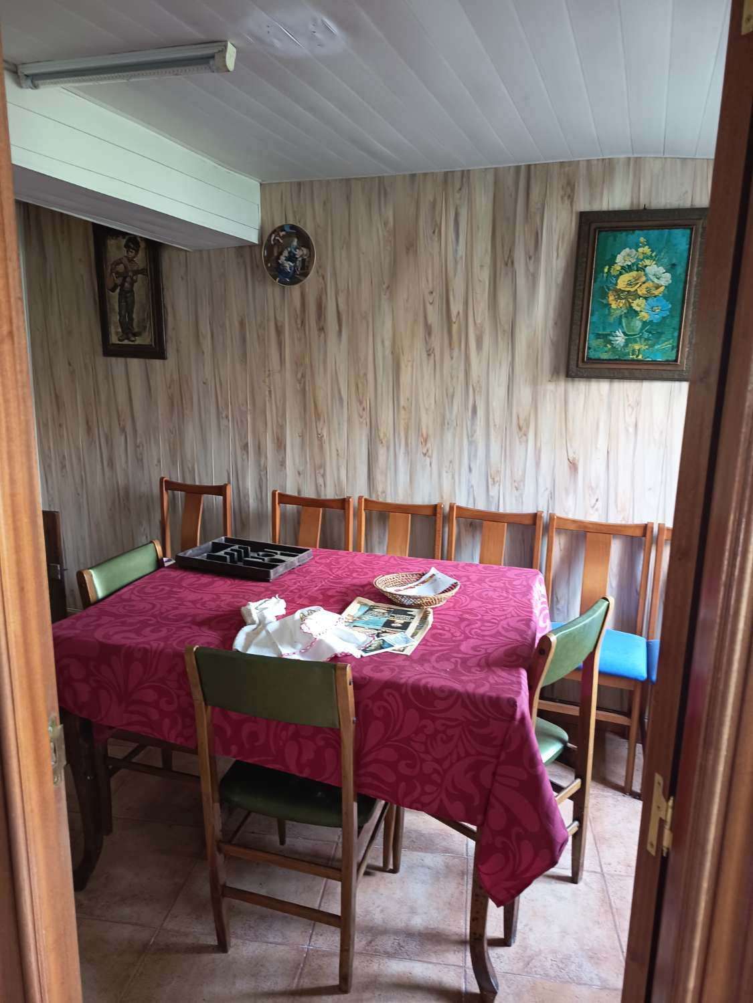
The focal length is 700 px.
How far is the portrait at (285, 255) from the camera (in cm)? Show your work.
Edges: (287, 223), (287, 286)
True span: about 26.2 cm
Span in the image = 286 - 223 = 63 px
Depth = focal length * true span / span in the image = 700 * 26.2 / 63 = 291.1 cm
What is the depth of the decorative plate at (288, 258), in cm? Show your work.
Edges: (288, 223), (288, 286)
True span: about 26.0 cm
Span in the image = 286 - 223 = 63 px
Depth = focal length * true span / span in the image = 700 * 26.0 / 63 = 288.9 cm
